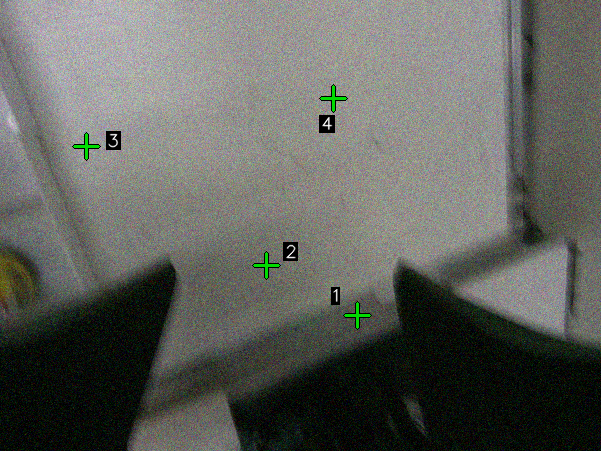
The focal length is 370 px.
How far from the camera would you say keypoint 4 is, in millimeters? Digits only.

272

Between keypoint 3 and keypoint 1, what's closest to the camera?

keypoint 3

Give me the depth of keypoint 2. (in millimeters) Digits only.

283

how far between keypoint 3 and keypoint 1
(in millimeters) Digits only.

251

